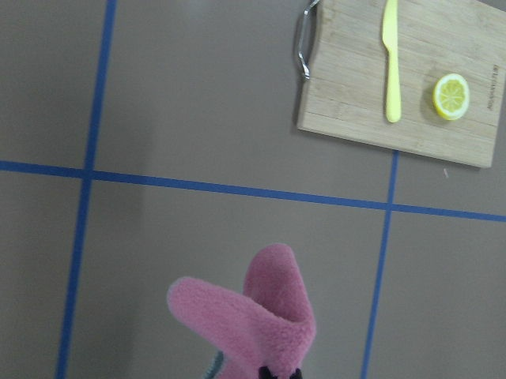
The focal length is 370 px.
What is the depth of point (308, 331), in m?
0.153
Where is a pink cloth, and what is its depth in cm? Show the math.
Pixel: (264, 327)
Endpoints: (206, 338), (308, 301)
Apparent size = sqrt((308 - 206)^2 + (338 - 301)^2) = 109 px
Physical size: about 4.8 cm
Depth = focal length * physical size / apparent size = 370 * 4.8 / 109 = 16.3 cm
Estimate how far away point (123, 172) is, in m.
0.413
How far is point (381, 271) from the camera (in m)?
0.530
